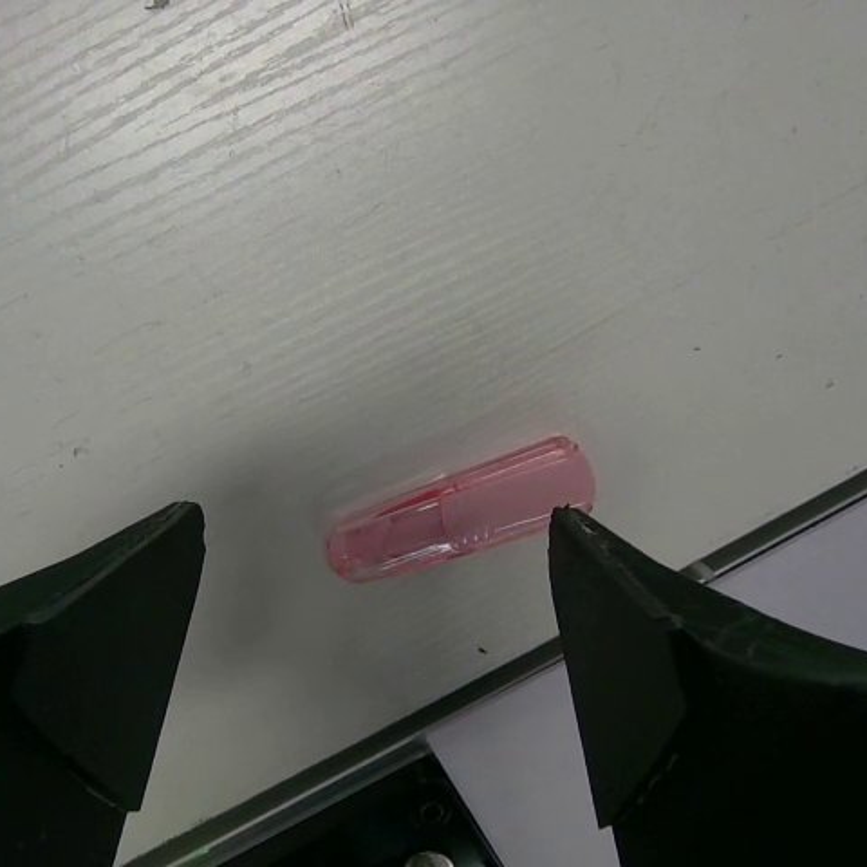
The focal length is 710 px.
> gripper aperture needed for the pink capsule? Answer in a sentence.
I'd put it at 1.0 inches.
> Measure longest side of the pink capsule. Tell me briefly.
Estimated 3.3 inches.
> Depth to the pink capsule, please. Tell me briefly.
8.6 inches or so.
